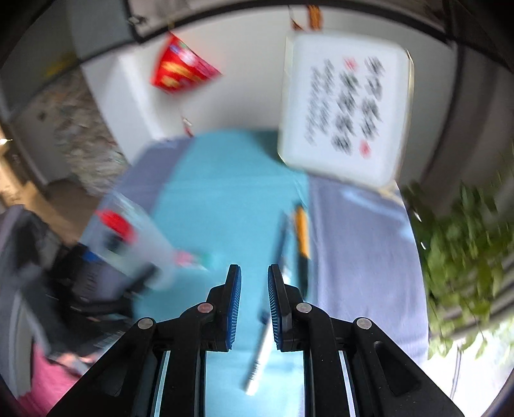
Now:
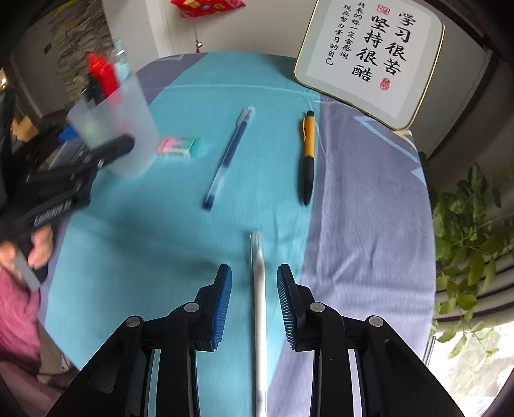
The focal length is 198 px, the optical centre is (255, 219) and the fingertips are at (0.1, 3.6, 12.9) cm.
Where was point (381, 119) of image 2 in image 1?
[366, 184]
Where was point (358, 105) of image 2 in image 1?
[342, 175]
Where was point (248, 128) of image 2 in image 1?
[249, 233]
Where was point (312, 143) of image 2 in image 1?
[305, 240]
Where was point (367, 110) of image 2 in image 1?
[351, 177]
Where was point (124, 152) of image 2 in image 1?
[149, 276]
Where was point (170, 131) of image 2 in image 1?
[181, 242]
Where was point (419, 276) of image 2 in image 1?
[409, 330]
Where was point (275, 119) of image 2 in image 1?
[271, 219]
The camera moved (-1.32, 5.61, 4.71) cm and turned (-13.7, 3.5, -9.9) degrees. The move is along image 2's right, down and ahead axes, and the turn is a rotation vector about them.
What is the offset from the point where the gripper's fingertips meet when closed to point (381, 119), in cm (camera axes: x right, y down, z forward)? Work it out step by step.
In image 1: (366, 184)
Lens distortion: too large to triangulate
Estimated depth: about 21.3 cm
Right of the camera: about 17.9 cm
Down from the camera: about -14.2 cm
From the fingertips = (right, down, depth) - fingertips = (17.9, -14.2, 21.3) - (0.1, 3.6, 12.9) = (17.8, -17.8, 8.4) cm
Between the fingers? no
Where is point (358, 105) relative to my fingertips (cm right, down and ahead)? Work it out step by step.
In image 1: (342, 175)
Lens distortion: too large to triangulate
Estimated depth: about 22.2 cm
Right of the camera: about 14.7 cm
Down from the camera: about -16.3 cm
From the fingertips = (right, down, depth) - fingertips = (14.7, -16.3, 22.2) - (0.1, 3.6, 12.9) = (14.6, -19.9, 9.3) cm
Between the fingers? no
